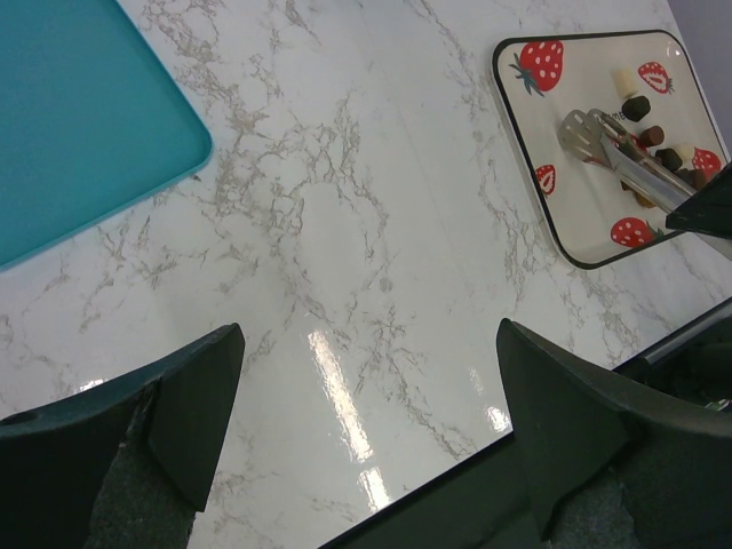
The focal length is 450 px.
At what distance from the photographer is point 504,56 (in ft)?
1.598

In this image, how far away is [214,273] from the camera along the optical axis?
33.9cm

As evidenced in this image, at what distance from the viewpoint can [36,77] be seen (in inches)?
12.36

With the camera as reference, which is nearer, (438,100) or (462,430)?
(462,430)

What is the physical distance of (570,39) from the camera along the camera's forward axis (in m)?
0.532

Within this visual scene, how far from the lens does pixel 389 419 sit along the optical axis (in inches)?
14.63

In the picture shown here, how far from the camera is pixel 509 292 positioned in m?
0.443

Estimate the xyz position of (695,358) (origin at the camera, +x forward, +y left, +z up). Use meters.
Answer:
(0.504, -0.369, -0.094)

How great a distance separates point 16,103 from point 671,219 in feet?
1.735

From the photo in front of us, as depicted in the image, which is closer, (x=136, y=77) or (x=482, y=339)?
(x=136, y=77)

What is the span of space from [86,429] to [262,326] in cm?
28.1

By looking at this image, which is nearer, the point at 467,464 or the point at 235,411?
the point at 235,411

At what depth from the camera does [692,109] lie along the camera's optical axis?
617 millimetres

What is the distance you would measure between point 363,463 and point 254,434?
91mm

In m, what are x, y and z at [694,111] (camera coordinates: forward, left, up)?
(0.619, -0.451, 0.230)

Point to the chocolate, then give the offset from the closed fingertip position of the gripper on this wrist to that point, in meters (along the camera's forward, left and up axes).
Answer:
(652, 136), offset (0.398, -0.348, 0.191)

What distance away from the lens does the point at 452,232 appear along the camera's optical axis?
429mm

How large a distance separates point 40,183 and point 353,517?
1.091 feet
